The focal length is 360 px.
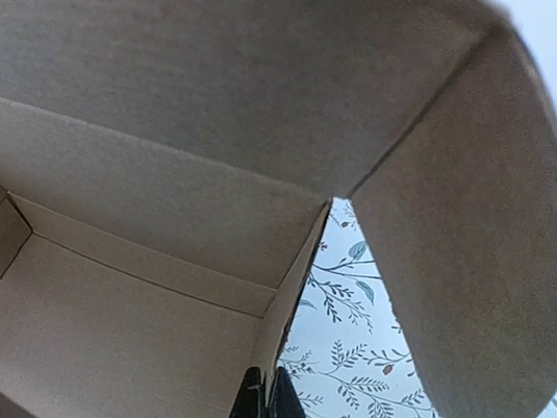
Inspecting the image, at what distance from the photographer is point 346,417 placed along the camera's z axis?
25.5cm

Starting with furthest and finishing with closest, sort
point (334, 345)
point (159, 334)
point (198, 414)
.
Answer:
point (334, 345) → point (159, 334) → point (198, 414)

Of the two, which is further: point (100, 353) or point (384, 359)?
point (384, 359)

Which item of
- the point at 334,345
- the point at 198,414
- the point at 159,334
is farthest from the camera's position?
the point at 334,345

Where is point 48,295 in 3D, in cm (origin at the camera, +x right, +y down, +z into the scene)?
(-20.5, 7.9, 26.5)

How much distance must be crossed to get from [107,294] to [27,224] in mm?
108

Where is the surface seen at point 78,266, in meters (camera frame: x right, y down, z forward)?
(-0.184, 0.054, 0.290)

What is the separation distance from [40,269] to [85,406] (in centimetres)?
13.5

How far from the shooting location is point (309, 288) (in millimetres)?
319

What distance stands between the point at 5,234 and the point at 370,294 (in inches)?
13.57

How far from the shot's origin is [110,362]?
0.246m

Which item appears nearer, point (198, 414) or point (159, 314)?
point (198, 414)

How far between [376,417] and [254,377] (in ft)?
0.769

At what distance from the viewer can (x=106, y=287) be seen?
284mm

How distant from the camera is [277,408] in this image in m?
0.072

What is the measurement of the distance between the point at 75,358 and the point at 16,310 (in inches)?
2.98

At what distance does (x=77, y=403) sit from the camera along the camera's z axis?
0.720ft

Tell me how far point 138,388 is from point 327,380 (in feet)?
0.499

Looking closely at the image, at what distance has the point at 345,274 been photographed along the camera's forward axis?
33.2cm

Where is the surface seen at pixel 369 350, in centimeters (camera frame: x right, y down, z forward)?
(8.1, 12.5, 29.2)

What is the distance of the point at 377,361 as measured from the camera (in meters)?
0.287

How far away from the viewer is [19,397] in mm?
204

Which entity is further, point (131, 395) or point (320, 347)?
point (320, 347)
